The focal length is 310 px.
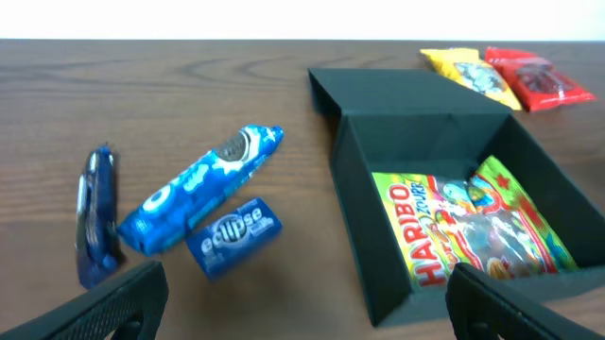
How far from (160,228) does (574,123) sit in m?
0.612

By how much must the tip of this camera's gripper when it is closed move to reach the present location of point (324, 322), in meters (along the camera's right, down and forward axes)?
(0.017, 0.090, 0.155)

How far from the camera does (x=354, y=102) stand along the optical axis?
325mm

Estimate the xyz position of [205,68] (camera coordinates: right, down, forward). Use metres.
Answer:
(-0.152, -0.158, 0.471)

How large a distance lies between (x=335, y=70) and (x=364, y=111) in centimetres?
16.5

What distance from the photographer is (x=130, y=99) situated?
0.404m

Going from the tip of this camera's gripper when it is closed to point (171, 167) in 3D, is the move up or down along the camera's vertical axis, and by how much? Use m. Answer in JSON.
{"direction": "up", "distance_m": 0.037}

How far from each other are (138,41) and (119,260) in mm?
394

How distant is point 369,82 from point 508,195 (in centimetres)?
20.6

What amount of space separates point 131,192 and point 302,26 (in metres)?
0.418

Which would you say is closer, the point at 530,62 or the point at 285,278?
the point at 285,278

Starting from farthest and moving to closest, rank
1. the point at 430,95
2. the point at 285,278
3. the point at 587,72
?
1. the point at 587,72
2. the point at 430,95
3. the point at 285,278

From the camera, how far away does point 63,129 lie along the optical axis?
0.356 metres

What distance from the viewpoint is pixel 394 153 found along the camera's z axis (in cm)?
36.1

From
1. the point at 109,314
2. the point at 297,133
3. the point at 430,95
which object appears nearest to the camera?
the point at 109,314

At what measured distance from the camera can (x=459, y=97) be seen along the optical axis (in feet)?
1.192

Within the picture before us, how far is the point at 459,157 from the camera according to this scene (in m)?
0.387

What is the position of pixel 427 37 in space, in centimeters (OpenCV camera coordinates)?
(25.6, -27.8, 63.3)

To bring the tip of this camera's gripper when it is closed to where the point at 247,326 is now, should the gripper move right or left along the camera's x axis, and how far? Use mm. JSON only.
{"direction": "left", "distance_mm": 44}

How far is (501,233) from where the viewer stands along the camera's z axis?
0.970 feet

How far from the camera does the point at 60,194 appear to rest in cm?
30.0

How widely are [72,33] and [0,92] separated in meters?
0.158

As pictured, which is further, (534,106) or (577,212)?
(534,106)

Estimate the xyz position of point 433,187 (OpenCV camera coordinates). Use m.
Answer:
(0.143, 0.018, 0.339)

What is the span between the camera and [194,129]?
1.246ft

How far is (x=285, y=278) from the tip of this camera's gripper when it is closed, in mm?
187

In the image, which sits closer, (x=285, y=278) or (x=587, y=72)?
(x=285, y=278)
